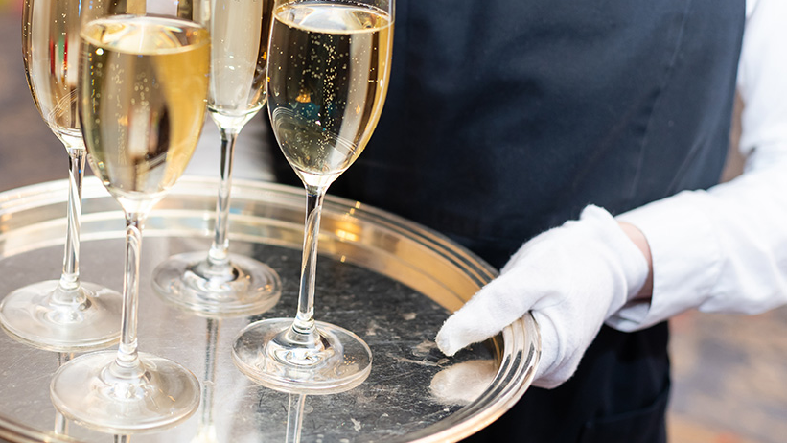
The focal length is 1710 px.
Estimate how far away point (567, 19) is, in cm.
104.2
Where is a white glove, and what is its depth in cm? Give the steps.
Position in the image: (555, 293)
Endpoints: (447, 354), (634, 245)
Span in pixels = √((634 - 447)² + (354 - 245)²) = 216 px
True span ≈ 11.5 cm
Distance = focal length · true span / span in pixels = 1710 · 11.5 / 216 = 91.0 cm
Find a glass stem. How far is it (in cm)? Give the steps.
Position in the image: (130, 297)
Endpoints: (126, 377), (134, 212)
Span in pixels = √((134 - 126)² + (377 - 212)²) = 165 px
True span ≈ 7.9 cm
Distance = focal length · true span / span in pixels = 1710 · 7.9 / 165 = 81.9 cm
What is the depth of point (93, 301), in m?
0.923
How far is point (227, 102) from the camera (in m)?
0.888
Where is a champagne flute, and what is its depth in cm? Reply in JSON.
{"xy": [142, 151], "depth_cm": 78.3}
